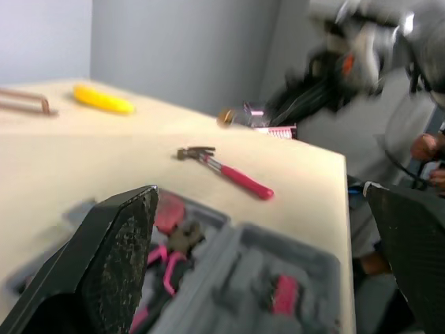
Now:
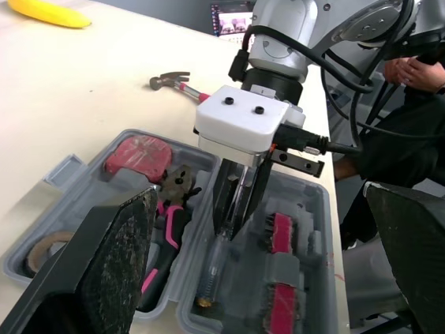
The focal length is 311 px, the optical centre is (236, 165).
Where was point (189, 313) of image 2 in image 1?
out of view
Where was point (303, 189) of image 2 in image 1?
[313, 257]
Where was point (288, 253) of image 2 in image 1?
[290, 314]
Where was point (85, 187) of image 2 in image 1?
hidden
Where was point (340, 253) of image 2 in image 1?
[350, 328]
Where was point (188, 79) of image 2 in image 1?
[212, 154]
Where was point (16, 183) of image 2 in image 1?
[38, 221]
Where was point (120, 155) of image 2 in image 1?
hidden
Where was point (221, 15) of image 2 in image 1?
[253, 112]
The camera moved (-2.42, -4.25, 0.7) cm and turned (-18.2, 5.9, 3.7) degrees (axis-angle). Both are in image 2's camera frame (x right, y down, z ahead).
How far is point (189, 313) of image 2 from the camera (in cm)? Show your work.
In image 1: out of view, so can't triangulate
Estimated depth ≈ 21.2 cm
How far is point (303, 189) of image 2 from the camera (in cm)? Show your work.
In image 1: (313, 257)
Lens distortion: small
Corrected for the turn = (313, 257) rotated by (18.2, -5.9, -3.7) degrees = (280, 151)
Disparity in y = 151 - 189 = -38 px
Pixels from centre = 151 - 165 = -14 px
Depth = (focal length * move down - pixels from centre * move ahead) / disparity = (311 * (-4.25) - (-14) * 0.7) / (-38) = (-1321.75 - (-9.8)) / (-38) = -1311.95 / (-38) = 34.5 cm
